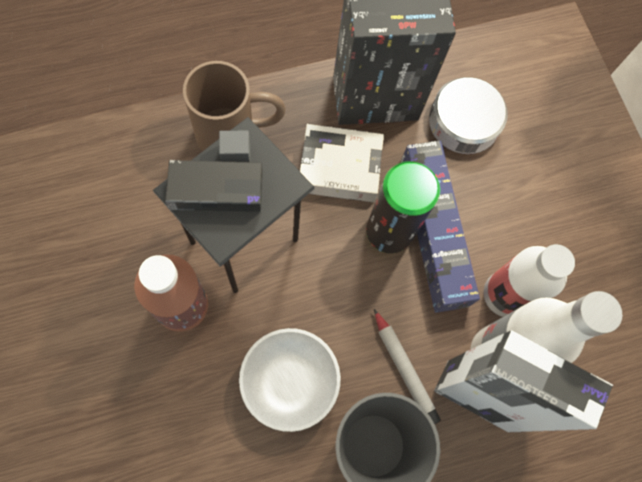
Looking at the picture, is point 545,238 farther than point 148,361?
Yes

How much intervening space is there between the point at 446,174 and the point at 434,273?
0.359ft

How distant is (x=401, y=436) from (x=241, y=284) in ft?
0.747

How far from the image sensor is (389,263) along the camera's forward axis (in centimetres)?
70.3

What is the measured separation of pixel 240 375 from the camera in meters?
0.628

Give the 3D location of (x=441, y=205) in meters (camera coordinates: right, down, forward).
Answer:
(0.128, -0.038, 0.680)

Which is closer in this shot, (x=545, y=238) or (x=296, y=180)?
(x=296, y=180)

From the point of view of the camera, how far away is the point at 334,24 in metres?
1.872

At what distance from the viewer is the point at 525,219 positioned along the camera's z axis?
727 mm

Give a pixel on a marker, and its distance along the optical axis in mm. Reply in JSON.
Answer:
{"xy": [405, 368], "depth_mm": 655}

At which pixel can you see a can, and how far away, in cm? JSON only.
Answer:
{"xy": [402, 206], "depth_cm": 57.9}

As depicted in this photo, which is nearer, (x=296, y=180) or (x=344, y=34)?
(x=296, y=180)

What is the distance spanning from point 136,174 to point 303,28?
127.8 cm

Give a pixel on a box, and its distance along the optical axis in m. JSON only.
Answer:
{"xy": [214, 185], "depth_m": 0.530}

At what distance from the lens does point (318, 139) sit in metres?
0.711

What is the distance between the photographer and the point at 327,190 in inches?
27.79

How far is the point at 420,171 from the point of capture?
0.591 m

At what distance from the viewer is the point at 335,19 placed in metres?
1.877

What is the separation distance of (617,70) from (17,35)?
5.117ft

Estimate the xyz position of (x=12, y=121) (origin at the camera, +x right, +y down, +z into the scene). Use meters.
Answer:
(-0.830, -0.321, 1.724)
